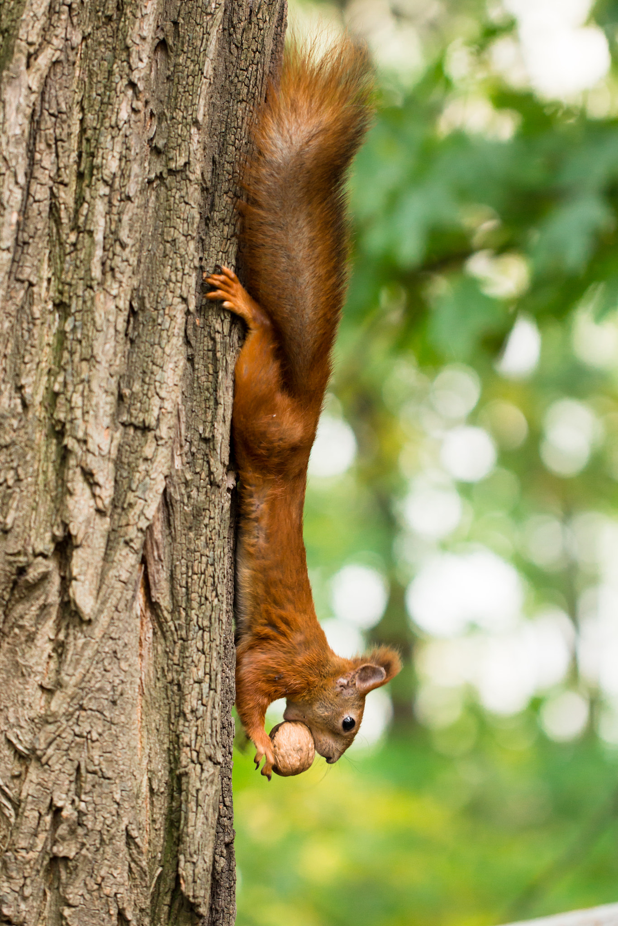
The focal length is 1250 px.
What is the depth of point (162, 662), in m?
0.650
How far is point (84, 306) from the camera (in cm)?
62.3
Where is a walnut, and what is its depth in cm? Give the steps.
Location: (292, 747)
Edges: (292, 720), (293, 774)
Size in pixels = sqrt((293 - 292)^2 + (774 - 720)^2) = 54 px
Actual size: about 3.3 cm
Distance from the camera = focal length * actual size / size in pixels = 1250 * 3.3 / 54 = 76.4 cm
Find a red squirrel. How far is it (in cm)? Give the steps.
Location: (293, 394)
Edges: (271, 772), (298, 50)
Size in pixels = sqrt((298 - 271)^2 + (772 - 50)^2) = 723 px
Actual size: about 42.2 cm
Distance from the camera = focal length * actual size / size in pixels = 1250 * 42.2 / 723 = 73.0 cm
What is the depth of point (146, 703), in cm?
64.4
